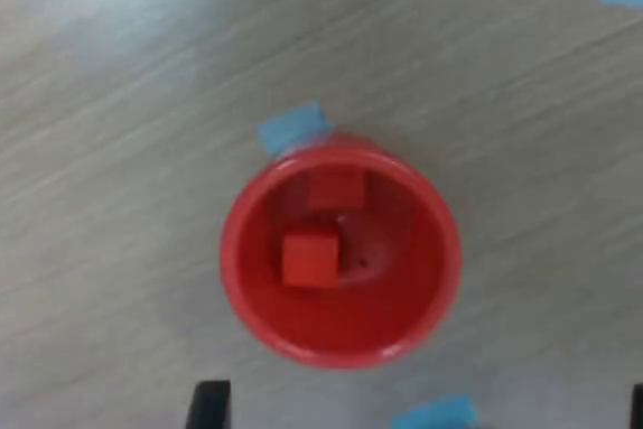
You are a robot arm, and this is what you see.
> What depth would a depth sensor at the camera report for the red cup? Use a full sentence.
The distance from the camera to the red cup comes out to 317 mm.
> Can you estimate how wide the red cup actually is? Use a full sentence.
The width of the red cup is 93 mm.
